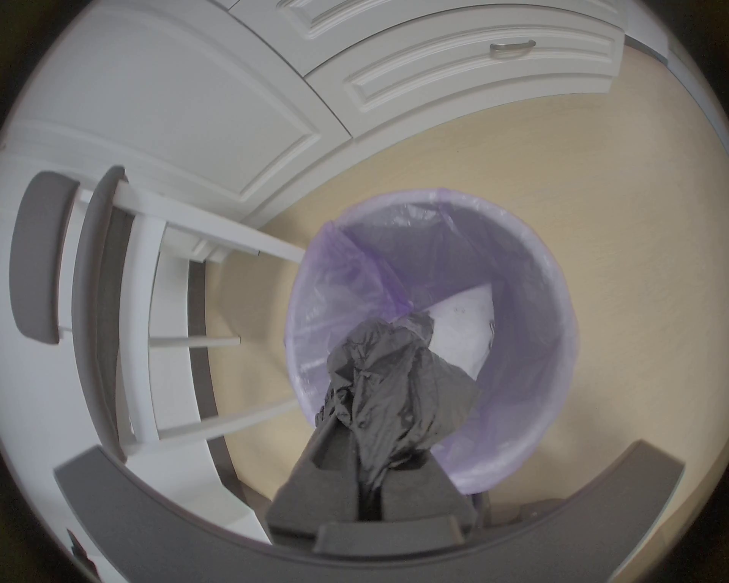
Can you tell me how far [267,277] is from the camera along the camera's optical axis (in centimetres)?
59.1

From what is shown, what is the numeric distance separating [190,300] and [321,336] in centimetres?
101.4

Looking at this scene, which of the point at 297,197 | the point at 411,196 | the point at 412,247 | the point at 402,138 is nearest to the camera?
the point at 411,196

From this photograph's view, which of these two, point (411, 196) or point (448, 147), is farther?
point (448, 147)

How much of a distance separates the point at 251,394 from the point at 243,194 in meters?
0.65

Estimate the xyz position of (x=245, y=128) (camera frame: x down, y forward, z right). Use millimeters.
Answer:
(-332, 286, -243)

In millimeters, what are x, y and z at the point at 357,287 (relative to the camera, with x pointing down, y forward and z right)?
(-5, 192, -7)

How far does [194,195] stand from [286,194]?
0.871 ft

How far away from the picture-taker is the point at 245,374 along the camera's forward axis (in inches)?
24.19

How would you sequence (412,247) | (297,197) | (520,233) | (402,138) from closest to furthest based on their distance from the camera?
(520,233) < (412,247) < (402,138) < (297,197)

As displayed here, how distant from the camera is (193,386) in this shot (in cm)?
67.5

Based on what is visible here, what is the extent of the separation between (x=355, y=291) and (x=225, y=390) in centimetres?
88.7

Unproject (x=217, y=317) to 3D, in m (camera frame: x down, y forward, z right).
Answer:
(0.116, 0.755, -0.665)

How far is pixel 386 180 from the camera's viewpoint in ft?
1.41

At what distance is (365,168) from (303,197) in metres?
0.21

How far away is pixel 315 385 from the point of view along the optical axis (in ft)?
0.59

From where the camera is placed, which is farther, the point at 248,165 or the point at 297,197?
the point at 297,197

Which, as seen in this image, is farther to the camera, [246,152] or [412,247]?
[246,152]

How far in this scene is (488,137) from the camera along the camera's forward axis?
1.052 feet

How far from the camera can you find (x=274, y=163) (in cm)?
40.0

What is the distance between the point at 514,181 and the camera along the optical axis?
11.66 inches

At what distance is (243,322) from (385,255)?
2.183ft

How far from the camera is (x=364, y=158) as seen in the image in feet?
1.51
